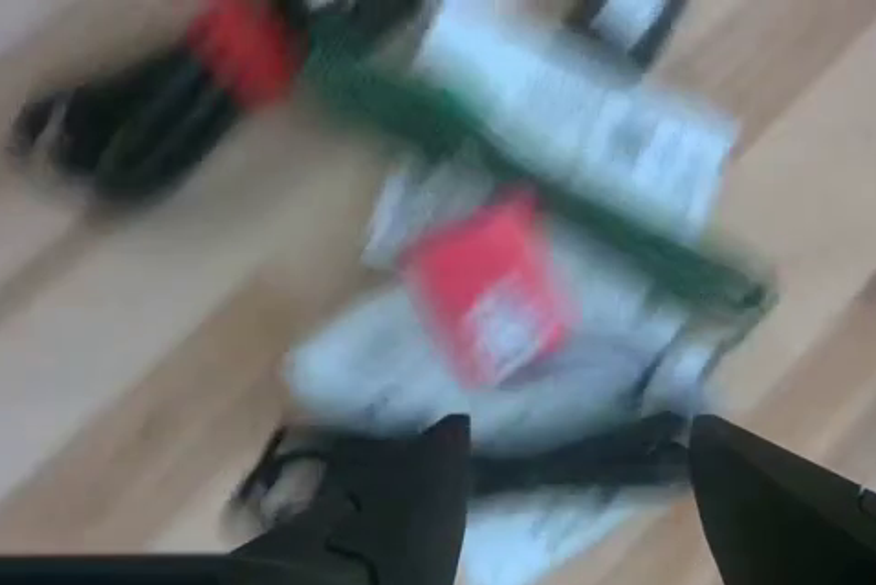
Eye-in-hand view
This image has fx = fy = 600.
Operator: My camera shows the green strip at 543,189; should I move up or down in this frame to point straight at it?
Options: up | down
Robot: up
Operator: if the hand moves 7 cm straight ahead, does it still fall short of the green strip at 543,189
Options: No | Yes
Robot: Yes
Operator: Which side of the fingers is the green strip at 543,189 on, and how far over? Answer in centimetres.
Robot: left 0.6 cm
